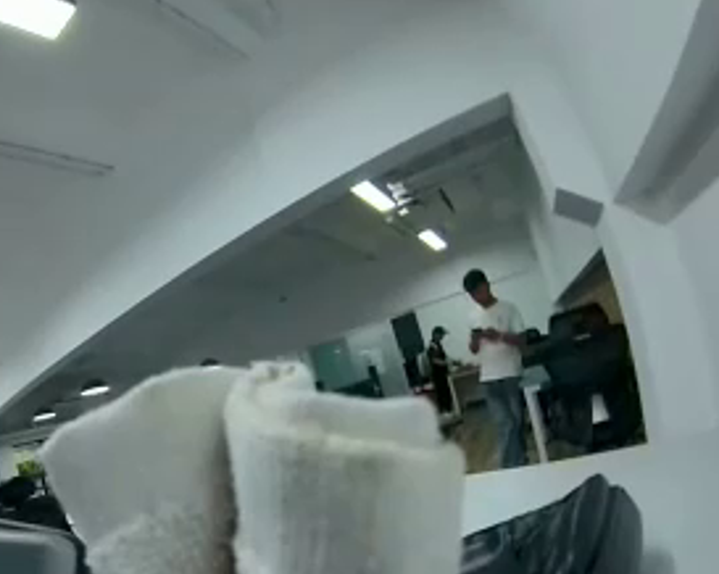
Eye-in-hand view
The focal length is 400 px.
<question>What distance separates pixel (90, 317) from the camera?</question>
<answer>10.3 ft</answer>
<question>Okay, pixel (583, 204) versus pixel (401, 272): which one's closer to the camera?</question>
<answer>pixel (583, 204)</answer>
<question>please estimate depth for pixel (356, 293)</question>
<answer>19.1 ft</answer>
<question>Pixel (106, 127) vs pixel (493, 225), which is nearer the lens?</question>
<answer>pixel (106, 127)</answer>
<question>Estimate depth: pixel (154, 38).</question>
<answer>7.2 ft</answer>
